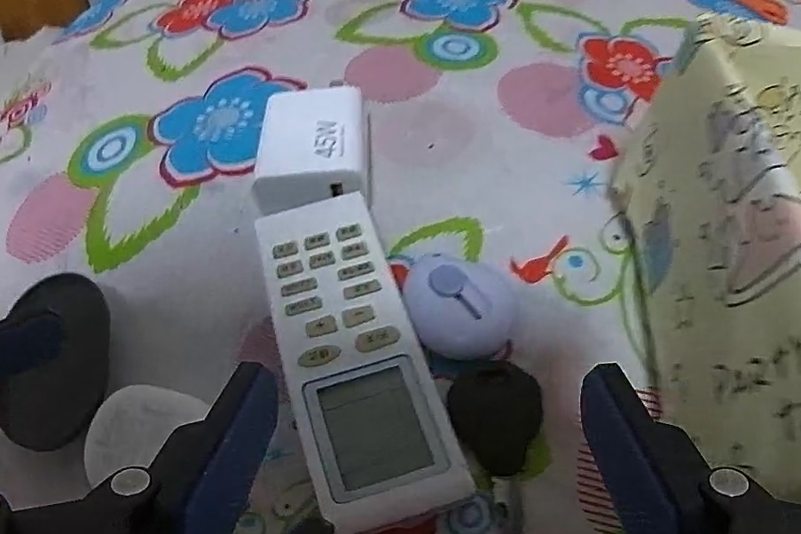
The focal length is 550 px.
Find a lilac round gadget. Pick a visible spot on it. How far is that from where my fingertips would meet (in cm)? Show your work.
Where the fingertips would meet: pixel (432, 381), depth ≈ 12.9 cm
Lilac round gadget: pixel (459, 302), depth ≈ 18.9 cm
Ahead = object depth − fingertip depth = 18.9 − 12.9 = 6.0 cm
Right of the fingertips ≈ 1.0 cm
Down from the fingertips ≈ -1.2 cm
Distance = √(ahead² + right² + down²) = √(6.0² + 1.0² + (-1.2)²) = 6.2 cm
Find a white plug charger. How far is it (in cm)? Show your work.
Location: (310, 158)
Edges: (257, 153), (369, 145)
Size in the image = √((369 − 257)² + (153 − 145)²) = 112 px
Physical size ≈ 4.7 cm
Distance from the camera = focal length × physical size ÷ size in the image = 550 × 4.7 ÷ 112 = 23.1 cm
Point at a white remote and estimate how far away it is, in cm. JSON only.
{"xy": [385, 459], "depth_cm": 14.5}
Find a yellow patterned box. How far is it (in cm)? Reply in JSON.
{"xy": [730, 138], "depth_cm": 12.6}
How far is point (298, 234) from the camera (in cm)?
19.6
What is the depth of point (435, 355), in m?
0.187
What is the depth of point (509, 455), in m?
0.161
